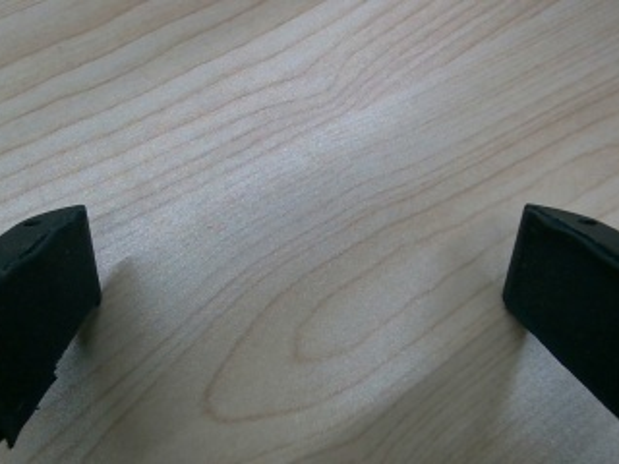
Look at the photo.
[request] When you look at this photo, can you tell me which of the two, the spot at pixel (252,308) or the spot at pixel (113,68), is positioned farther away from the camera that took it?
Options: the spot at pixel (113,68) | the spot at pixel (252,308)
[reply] the spot at pixel (113,68)
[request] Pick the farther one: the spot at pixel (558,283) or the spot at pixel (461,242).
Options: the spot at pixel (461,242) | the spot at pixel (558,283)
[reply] the spot at pixel (461,242)
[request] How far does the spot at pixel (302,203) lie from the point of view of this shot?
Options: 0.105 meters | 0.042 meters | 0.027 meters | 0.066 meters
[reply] 0.105 meters
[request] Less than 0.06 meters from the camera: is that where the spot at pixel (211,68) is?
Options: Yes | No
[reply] No
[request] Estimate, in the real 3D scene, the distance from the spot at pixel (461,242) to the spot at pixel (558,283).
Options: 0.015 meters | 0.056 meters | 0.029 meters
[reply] 0.029 meters
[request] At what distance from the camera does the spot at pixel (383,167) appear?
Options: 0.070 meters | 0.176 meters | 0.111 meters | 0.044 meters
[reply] 0.111 meters
